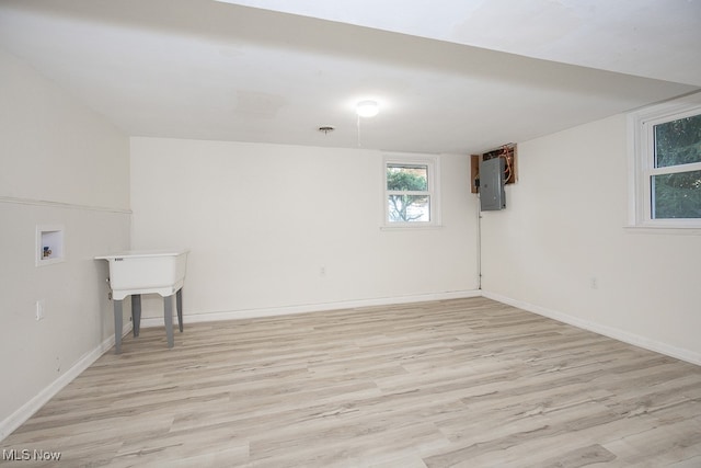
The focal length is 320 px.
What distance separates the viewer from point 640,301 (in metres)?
2.93

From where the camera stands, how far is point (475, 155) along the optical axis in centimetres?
487

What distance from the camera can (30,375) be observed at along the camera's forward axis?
1936 millimetres

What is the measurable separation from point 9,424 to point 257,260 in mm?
2460

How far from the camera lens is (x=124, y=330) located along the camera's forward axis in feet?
11.0

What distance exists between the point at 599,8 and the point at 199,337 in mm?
3786

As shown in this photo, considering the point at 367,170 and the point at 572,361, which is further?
the point at 367,170

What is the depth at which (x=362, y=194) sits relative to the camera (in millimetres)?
4387

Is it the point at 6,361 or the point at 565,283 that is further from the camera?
the point at 565,283

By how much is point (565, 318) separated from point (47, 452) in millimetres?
4410

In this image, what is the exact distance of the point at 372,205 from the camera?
4434 millimetres

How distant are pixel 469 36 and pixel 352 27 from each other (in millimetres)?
607

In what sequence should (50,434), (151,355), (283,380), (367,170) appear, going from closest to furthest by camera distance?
(50,434), (283,380), (151,355), (367,170)

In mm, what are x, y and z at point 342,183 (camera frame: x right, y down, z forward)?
(-111, -678, 4297)

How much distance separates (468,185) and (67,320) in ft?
15.9

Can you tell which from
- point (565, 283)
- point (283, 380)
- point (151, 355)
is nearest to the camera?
point (283, 380)

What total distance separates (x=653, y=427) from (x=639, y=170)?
225 cm

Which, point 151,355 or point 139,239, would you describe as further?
point 139,239

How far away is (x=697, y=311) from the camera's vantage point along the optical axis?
255cm

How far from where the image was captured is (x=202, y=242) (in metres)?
3.79

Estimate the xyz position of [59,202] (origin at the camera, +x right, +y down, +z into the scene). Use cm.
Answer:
(-205, -22, 224)

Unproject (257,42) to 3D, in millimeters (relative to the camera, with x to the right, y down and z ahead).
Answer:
(-514, -1064, 1771)

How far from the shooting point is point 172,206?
370 cm
